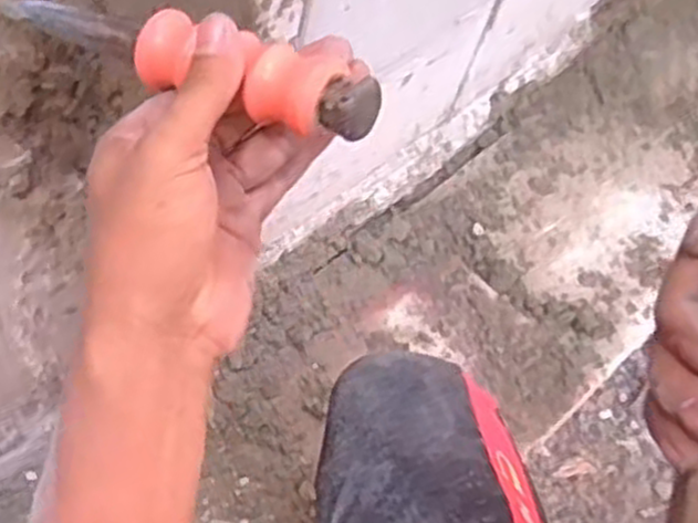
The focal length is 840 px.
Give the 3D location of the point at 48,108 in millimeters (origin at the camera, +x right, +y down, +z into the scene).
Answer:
(-180, -91, 478)

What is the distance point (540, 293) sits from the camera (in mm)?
1071

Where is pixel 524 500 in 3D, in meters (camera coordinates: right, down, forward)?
(0.114, 0.165, 0.612)

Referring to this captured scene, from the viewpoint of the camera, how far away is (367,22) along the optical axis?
0.754 meters

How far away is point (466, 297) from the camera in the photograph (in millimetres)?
1013

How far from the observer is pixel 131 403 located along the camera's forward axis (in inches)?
11.63

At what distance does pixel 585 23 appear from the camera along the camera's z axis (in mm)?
1258

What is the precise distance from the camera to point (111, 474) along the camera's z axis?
11.44 inches

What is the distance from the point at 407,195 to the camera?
1.117m

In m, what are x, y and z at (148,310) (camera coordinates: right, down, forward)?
(-0.073, 0.018, 0.293)

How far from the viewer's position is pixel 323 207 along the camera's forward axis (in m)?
0.987

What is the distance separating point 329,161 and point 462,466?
0.417m

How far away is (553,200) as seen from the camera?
3.822 ft
